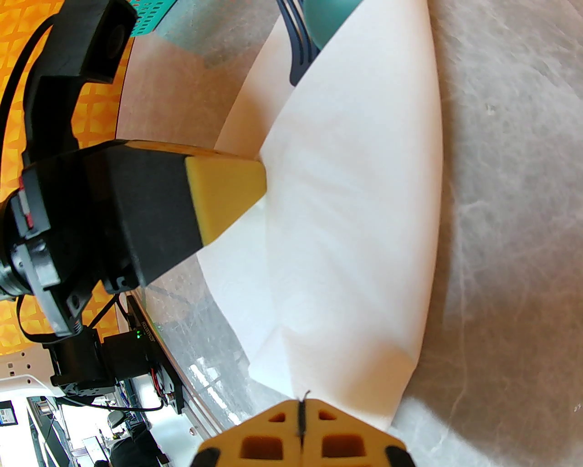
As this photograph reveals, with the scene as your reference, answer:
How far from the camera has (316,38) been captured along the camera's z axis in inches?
3.35

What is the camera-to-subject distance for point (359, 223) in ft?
0.315

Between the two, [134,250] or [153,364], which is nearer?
[134,250]

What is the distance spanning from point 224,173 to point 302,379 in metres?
0.092

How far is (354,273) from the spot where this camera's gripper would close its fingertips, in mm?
46

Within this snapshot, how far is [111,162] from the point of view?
0.093 metres

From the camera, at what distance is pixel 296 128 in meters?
0.105

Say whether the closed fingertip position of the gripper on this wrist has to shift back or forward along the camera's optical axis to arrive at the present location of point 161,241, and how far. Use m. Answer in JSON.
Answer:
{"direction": "forward", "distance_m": 0.020}

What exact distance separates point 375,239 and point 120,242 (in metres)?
0.099

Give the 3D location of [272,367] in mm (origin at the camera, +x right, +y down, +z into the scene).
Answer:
(-12, 59, 147)

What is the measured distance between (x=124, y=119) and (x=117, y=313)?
1.323 ft

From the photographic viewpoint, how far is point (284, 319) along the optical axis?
5.19 inches

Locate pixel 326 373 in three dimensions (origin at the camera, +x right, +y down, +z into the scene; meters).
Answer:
(0.012, 0.049, 0.116)

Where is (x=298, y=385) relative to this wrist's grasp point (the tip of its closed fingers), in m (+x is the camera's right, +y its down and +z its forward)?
(-0.001, 0.011, 0.039)

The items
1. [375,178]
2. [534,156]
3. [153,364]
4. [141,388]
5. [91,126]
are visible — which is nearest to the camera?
[534,156]

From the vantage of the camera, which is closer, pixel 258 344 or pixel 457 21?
pixel 457 21

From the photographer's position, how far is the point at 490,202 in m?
0.070

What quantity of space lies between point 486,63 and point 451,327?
0.080 m

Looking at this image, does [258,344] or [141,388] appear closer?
[258,344]

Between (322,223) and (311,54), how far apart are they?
2.71 inches

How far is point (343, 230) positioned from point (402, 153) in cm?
3.3

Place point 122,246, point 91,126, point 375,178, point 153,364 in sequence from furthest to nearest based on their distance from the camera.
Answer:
point 91,126 > point 153,364 > point 122,246 > point 375,178

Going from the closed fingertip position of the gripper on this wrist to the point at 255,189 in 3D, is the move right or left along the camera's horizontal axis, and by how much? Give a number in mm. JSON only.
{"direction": "left", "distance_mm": 19}

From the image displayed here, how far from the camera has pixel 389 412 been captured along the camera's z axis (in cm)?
9.7

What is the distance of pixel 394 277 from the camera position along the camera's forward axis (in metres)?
0.090

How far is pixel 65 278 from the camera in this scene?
0.084m

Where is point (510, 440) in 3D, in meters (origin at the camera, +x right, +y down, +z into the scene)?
(0.070, 0.062, 0.064)
